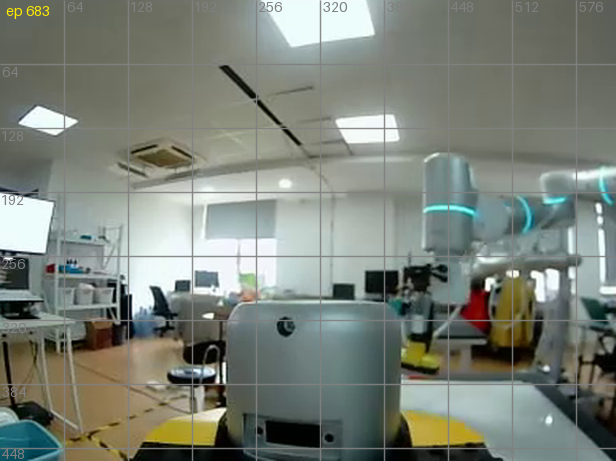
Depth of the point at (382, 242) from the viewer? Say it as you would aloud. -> Five hundred seventeen centimetres
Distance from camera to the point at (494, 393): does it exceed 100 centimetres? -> No
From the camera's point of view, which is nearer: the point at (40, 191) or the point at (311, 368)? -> The point at (311, 368)
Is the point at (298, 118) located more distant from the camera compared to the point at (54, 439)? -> Yes
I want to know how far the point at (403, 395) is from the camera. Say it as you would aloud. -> Sixty-six centimetres
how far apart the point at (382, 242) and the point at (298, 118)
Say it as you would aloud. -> Two hundred sixty-one centimetres
